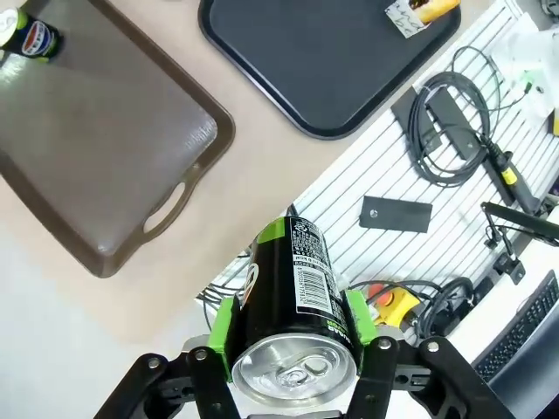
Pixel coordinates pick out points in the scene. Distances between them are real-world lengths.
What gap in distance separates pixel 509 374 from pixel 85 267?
3.669 ft

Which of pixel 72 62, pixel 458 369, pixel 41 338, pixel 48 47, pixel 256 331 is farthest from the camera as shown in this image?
pixel 41 338

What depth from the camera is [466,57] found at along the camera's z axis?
53.8 cm

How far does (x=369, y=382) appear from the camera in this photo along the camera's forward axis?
8.1cm

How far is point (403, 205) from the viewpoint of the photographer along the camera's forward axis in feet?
1.945

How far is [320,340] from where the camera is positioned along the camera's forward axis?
0.341 ft

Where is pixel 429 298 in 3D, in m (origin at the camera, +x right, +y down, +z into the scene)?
(0.320, 0.164, 0.641)

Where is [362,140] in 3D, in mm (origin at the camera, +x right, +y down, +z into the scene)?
(140, -157, 554)

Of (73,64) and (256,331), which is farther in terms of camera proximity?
(73,64)

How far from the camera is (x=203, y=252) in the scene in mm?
420

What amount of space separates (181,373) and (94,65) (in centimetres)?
40.6

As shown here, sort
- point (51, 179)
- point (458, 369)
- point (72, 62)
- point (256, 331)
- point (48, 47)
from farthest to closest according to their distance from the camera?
point (51, 179), point (72, 62), point (48, 47), point (256, 331), point (458, 369)

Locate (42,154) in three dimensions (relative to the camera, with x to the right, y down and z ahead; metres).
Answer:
(-0.341, -0.099, 0.341)

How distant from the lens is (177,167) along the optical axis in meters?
0.380

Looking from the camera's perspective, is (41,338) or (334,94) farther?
(41,338)

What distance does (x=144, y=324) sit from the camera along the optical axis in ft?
1.445

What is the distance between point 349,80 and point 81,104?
1.171 ft

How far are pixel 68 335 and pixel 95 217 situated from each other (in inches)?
9.17

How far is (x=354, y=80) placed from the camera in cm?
38.0

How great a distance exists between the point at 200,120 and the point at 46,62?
253 millimetres

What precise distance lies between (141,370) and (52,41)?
0.423 metres

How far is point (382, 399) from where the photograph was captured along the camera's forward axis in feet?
0.242

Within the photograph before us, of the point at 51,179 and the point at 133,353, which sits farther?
the point at 133,353
